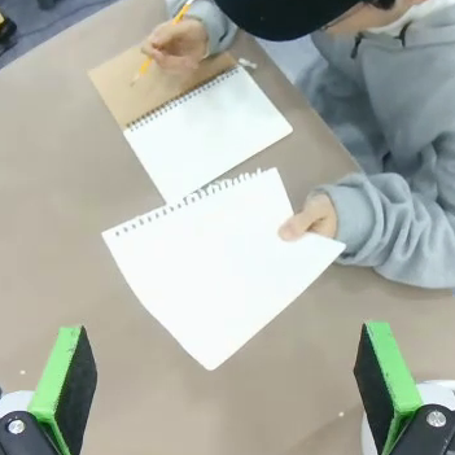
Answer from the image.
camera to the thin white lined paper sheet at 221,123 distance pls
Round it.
~0.68 meters
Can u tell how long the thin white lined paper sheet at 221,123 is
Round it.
~0.21 meters
